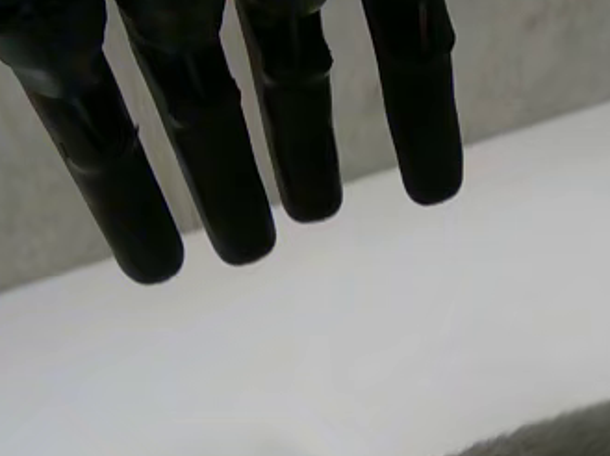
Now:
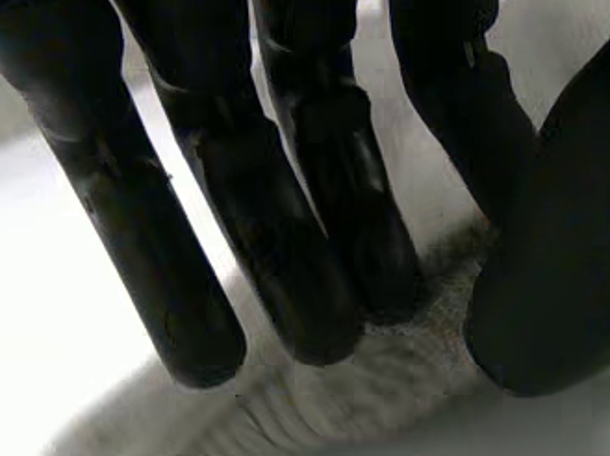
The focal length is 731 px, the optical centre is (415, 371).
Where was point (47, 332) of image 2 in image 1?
out of view
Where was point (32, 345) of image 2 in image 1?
out of view
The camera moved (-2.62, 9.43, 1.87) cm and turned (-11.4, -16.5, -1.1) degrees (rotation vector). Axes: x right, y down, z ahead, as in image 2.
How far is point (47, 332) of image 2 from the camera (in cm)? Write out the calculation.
Match in image 1: out of view, so can't triangulate
Depth by eye ≈ 26.9 cm
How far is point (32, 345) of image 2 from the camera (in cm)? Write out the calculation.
Match in image 1: out of view, so can't triangulate
Depth by eye ≈ 26.4 cm
